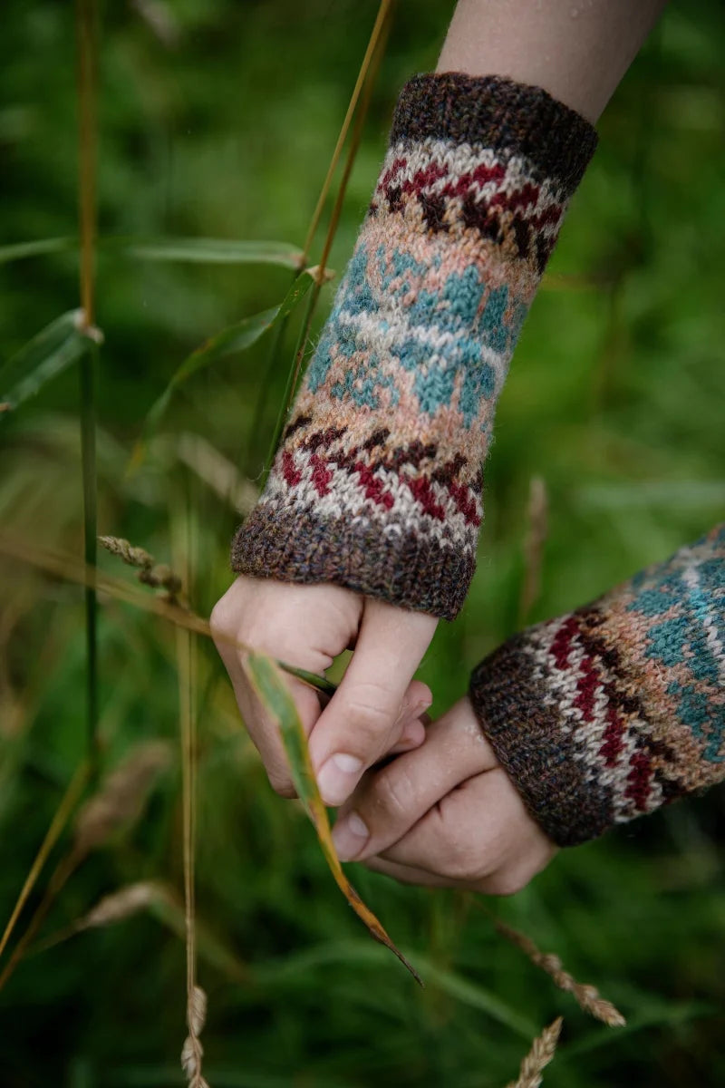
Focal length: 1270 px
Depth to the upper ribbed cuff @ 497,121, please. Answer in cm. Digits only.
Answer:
43.9
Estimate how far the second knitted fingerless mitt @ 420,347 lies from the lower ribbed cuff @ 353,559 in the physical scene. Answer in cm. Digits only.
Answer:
7.9
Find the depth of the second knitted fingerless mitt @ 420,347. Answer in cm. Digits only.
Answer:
44.5
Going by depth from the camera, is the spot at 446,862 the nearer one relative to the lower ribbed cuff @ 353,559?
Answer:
No
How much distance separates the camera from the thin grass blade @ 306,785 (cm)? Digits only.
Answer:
41.4
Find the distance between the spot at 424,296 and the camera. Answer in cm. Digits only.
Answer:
44.5
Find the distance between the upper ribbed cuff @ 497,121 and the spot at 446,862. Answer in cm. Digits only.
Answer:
28.1
